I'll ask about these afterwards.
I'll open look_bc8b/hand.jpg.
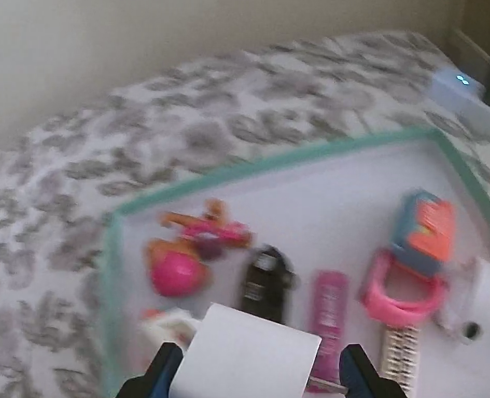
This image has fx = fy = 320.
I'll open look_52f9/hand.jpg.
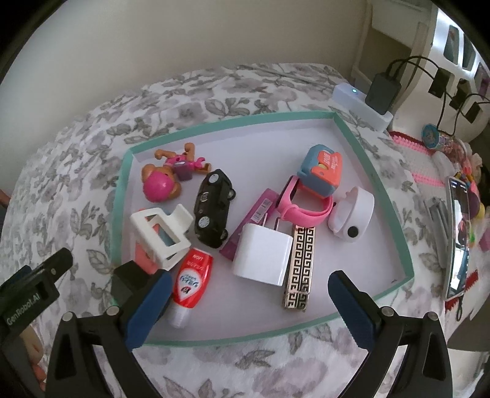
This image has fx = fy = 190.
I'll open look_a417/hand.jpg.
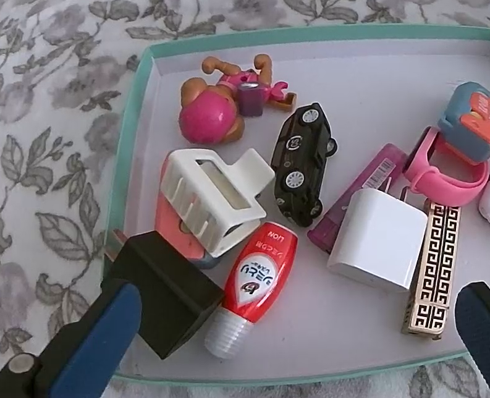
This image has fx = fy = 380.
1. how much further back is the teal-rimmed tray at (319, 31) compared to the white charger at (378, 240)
~86 mm
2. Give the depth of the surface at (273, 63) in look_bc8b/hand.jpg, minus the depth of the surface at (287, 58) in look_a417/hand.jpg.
122 mm
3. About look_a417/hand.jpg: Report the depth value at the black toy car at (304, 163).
~207 mm
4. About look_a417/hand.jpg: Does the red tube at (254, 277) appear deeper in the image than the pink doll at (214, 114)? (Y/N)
N
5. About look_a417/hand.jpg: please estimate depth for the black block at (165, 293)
~172 mm
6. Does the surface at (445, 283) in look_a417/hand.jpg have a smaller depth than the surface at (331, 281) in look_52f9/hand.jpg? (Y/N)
N
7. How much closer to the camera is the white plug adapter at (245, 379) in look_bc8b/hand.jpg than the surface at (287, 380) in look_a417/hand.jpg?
82 mm
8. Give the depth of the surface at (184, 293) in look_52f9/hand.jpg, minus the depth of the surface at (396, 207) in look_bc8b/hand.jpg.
-89 mm
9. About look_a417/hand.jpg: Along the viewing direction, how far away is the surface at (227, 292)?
~194 mm
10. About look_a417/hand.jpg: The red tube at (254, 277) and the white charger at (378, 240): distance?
~65 mm
